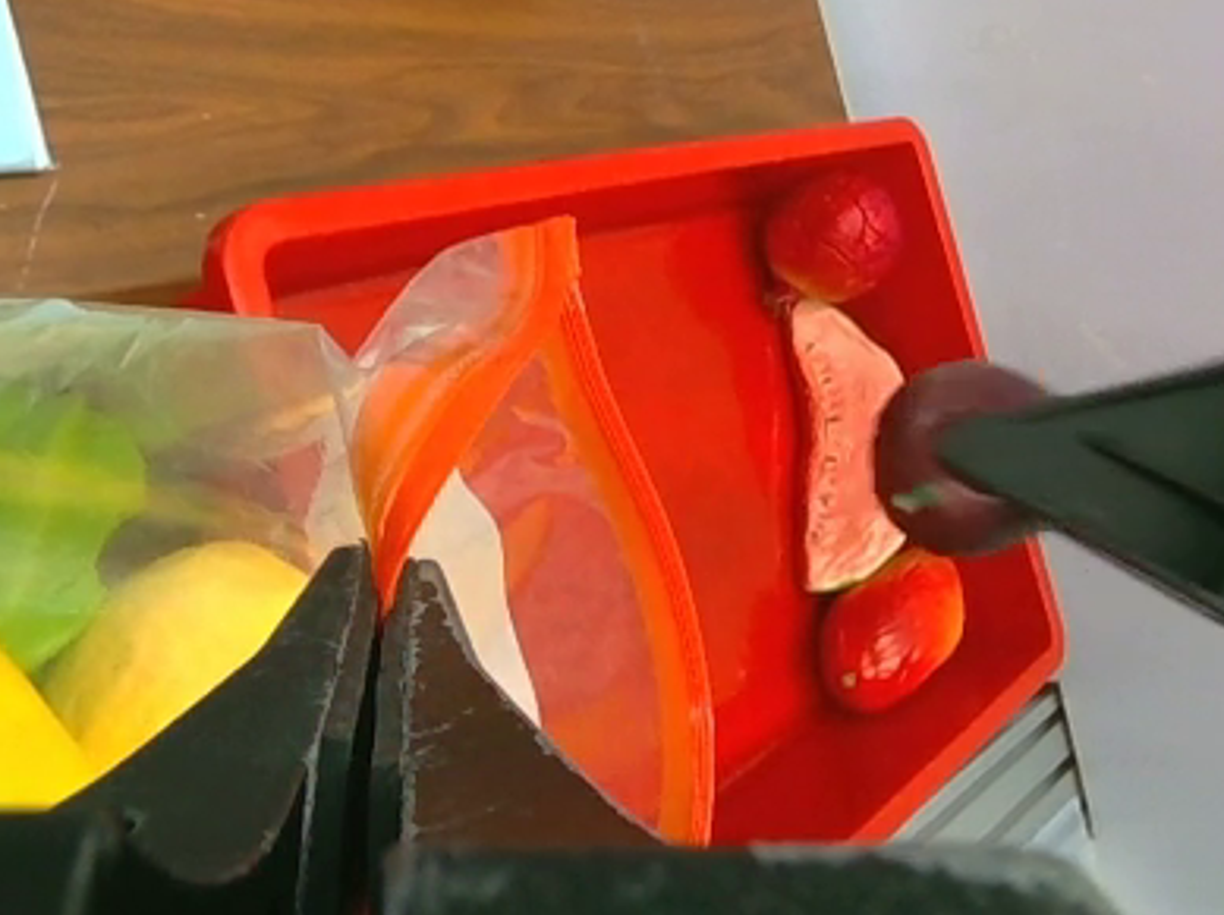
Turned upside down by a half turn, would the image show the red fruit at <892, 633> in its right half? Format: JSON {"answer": "no"}
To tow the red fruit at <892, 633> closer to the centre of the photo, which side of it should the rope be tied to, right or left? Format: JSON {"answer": "left"}
